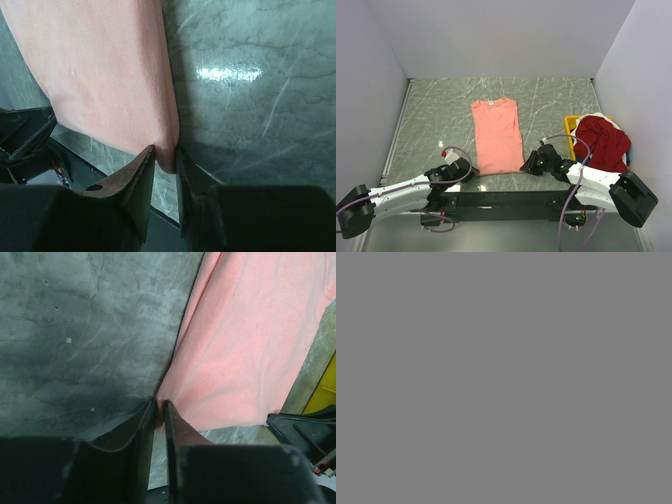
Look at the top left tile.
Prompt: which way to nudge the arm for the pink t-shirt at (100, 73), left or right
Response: left

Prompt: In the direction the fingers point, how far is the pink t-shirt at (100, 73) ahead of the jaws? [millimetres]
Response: approx. 53mm

